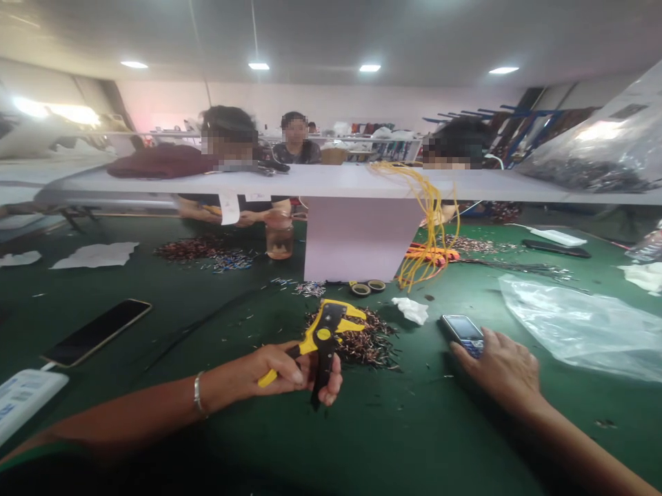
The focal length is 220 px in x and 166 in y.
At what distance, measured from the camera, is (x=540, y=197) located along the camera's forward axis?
1.114ft

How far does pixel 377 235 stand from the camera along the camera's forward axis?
1.729 feet

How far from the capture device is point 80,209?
2.476 feet

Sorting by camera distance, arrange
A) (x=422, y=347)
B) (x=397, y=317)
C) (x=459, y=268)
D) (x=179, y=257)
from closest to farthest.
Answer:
1. (x=422, y=347)
2. (x=397, y=317)
3. (x=179, y=257)
4. (x=459, y=268)

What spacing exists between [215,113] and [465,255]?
992 mm

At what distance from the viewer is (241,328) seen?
420mm

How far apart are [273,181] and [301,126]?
1.468 metres

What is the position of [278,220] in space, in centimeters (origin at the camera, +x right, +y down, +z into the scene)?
(-14.5, -9.8, 57.7)

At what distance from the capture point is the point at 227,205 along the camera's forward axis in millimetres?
293

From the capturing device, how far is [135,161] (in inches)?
10.79

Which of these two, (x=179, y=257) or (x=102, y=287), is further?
(x=179, y=257)

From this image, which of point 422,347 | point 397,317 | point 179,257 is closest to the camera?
point 422,347

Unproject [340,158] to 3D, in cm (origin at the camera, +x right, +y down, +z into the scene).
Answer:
(8.0, -115.7, 218.4)

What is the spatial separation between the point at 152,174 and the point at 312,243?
32.4 cm

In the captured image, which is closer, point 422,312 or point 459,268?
point 422,312

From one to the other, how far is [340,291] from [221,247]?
1.463 ft

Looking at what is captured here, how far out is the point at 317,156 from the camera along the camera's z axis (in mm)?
1565

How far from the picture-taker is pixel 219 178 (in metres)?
0.306

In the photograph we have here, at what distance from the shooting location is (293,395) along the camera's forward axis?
1.015 feet

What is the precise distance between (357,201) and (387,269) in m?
0.258

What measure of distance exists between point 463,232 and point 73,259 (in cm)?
139.2

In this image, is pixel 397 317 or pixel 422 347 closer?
pixel 422 347

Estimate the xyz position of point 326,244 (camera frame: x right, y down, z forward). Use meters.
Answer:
(-0.013, -0.011, 0.503)
